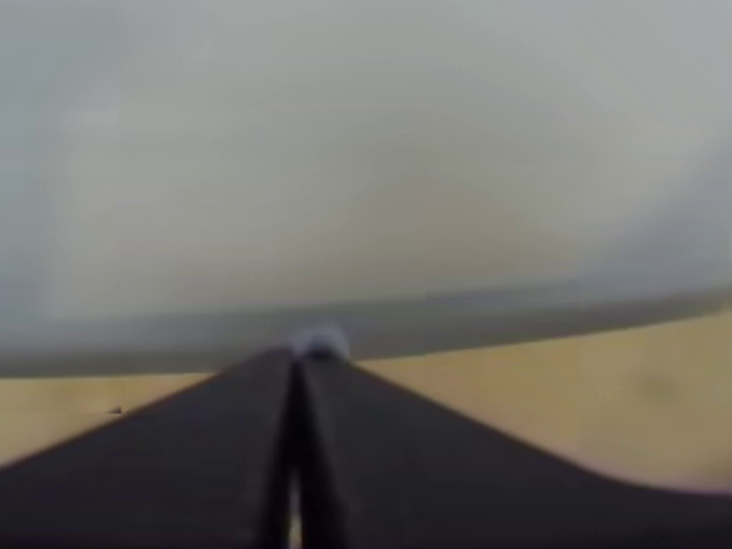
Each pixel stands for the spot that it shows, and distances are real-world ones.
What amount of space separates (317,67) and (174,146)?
5.8 cm

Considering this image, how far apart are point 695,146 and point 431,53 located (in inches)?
8.44

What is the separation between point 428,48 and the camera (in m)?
0.29

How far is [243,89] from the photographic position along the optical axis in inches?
10.75

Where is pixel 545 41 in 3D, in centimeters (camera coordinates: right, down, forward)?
(7.2, -9.0, 31.1)

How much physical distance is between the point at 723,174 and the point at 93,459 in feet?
1.60

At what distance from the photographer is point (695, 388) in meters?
0.45

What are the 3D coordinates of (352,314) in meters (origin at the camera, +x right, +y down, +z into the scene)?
(-0.007, 0.021, 0.426)

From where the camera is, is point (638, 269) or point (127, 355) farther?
point (638, 269)

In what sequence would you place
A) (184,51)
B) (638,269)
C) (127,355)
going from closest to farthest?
1. (184,51)
2. (127,355)
3. (638,269)

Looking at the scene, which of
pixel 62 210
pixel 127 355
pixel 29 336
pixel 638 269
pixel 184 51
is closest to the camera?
pixel 184 51

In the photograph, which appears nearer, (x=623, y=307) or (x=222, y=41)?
(x=222, y=41)

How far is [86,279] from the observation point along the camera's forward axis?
1.061 ft

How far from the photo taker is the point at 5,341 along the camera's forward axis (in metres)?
0.34

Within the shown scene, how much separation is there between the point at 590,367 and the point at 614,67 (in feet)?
0.54

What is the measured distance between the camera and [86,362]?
14.60 inches

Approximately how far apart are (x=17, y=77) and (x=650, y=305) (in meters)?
0.50

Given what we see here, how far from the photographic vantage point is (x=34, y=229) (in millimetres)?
288

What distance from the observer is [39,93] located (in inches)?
9.44

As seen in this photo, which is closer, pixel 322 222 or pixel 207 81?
pixel 207 81

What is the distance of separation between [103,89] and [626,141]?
0.857ft

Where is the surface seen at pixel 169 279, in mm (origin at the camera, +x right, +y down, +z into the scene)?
(-83, 3, 345)

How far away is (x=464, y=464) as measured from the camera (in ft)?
0.21
